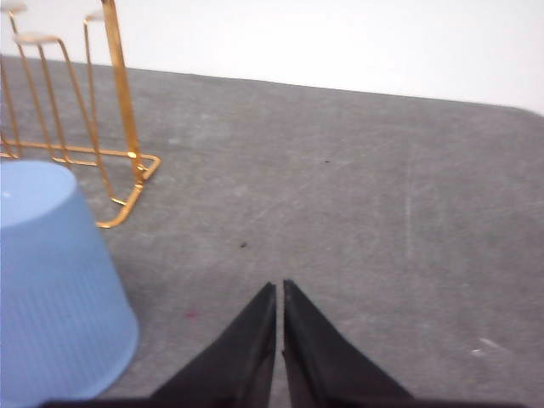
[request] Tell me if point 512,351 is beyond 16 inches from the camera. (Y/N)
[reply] N
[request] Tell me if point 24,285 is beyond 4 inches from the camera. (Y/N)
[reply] Y
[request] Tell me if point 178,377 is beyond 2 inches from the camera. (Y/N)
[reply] Y
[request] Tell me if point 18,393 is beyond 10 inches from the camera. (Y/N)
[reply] N
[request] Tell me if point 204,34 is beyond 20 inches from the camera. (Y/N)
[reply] Y
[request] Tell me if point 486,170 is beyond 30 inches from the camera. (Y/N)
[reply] N
